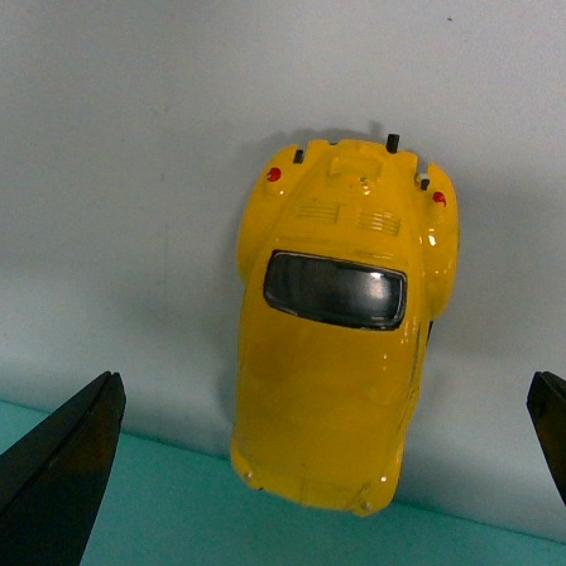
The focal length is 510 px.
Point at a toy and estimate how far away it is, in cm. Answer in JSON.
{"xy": [346, 249], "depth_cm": 9.1}
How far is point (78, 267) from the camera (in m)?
0.145
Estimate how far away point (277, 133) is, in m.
0.112
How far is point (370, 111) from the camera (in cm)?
10.5
